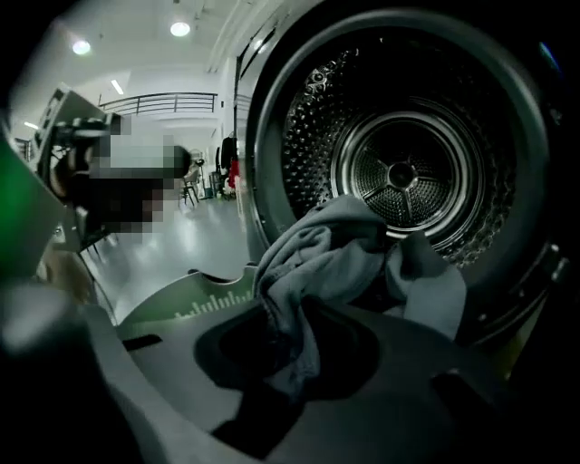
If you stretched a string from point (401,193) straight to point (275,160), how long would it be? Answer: Best guess: 47.6cm.
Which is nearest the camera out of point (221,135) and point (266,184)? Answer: The nearer one is point (266,184).
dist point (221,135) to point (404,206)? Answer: My estimate is 479.2cm.
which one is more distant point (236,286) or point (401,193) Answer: Point (401,193) is more distant.
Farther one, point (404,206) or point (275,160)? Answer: I think point (404,206).
